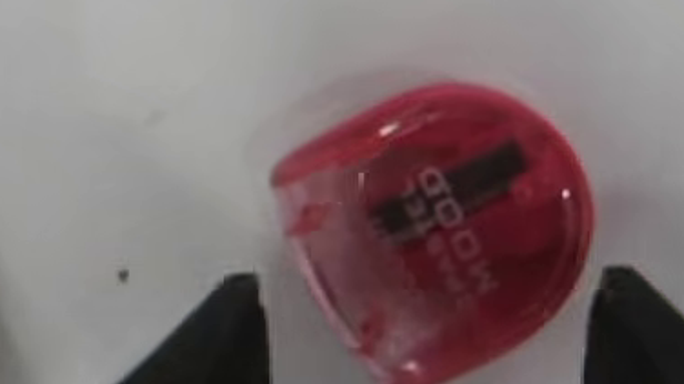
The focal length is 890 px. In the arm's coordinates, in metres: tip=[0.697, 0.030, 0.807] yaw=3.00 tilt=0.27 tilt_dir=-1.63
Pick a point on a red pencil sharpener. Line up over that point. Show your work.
Red pencil sharpener: pixel (437, 226)
Spot straight below the gripper: (422, 297)
Error right in the picture ~ 0.002 m
Error up in the picture ~ 0.010 m
Picture right, in the arm's axes = (cos(yaw), sin(yaw)) = (cos(3.00), sin(3.00)) = (-0.990, 0.141)
Picture up, in the arm's axes = (-sin(yaw), cos(yaw)) = (-0.141, -0.990)
Move = error right * picture right + error up * picture up = 0.002 * (-0.990, 0.141) + 0.010 * (-0.141, -0.990) = (-0.003, -0.010) m
Target = tip + move = (0.697, 0.030) + (-0.003, -0.010) = (0.694, 0.020) m
Distance to move = sqrt((-0.003)**2 + (-0.010)**2) = 0.010 m
Lined up to begin with (within 0.02 m)? 0.010 < 0.02, so yes
